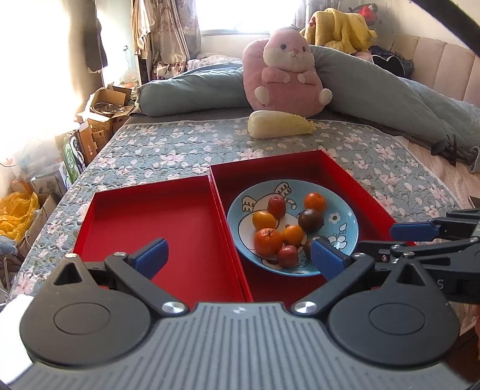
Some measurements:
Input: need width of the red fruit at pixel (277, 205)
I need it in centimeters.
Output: I'd say 3.1 cm.
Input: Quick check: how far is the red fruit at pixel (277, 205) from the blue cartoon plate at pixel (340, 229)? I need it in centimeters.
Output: My estimate is 11.1 cm.
